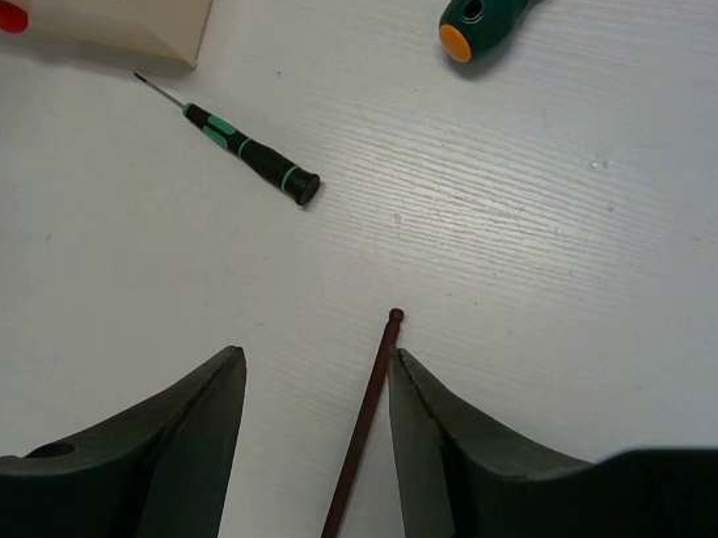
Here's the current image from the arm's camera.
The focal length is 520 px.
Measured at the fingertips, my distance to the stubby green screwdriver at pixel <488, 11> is 199 mm.
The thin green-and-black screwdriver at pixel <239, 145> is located 190 mm from the end effector's fingertips.
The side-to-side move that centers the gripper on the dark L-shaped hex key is 16 mm to the right.
